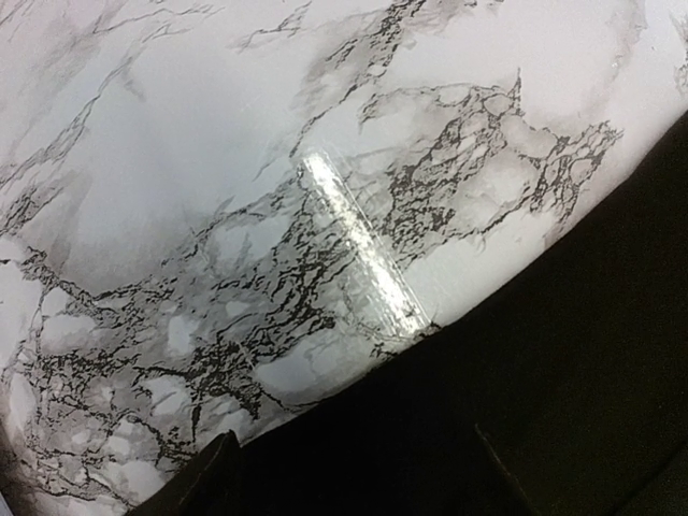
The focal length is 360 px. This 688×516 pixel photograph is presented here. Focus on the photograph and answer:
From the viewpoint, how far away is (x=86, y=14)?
4.53 inches

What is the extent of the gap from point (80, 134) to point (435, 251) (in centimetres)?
14.9

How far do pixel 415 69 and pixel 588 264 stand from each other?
99mm

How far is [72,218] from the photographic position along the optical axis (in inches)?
4.48

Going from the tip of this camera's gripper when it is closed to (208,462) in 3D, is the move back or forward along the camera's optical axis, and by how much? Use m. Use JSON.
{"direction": "back", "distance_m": 0.019}

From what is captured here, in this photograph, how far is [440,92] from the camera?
122 millimetres

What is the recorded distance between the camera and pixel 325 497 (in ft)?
0.36

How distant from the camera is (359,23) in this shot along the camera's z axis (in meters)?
0.12

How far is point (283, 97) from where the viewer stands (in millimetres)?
119

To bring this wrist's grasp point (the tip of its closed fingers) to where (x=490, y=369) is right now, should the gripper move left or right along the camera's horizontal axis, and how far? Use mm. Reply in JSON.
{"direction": "right", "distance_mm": 47}

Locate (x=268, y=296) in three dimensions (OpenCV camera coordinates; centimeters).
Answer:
(-2.7, 1.0, 11.7)

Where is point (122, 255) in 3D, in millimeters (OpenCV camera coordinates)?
(-84, -4, 115)

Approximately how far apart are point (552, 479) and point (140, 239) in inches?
7.25

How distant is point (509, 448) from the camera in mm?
113

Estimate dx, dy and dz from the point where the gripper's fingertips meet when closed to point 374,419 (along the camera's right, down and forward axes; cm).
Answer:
(0.7, -0.2, 1.9)

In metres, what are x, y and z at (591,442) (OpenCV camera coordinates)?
(0.099, 0.072, 0.114)

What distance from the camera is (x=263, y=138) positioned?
0.12m

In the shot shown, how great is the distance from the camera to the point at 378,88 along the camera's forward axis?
4.76 inches

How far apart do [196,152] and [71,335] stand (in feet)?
0.29

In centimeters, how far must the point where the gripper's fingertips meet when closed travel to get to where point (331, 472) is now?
2.6

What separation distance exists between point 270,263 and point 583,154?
131mm

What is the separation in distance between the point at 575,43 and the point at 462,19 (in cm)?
5.9
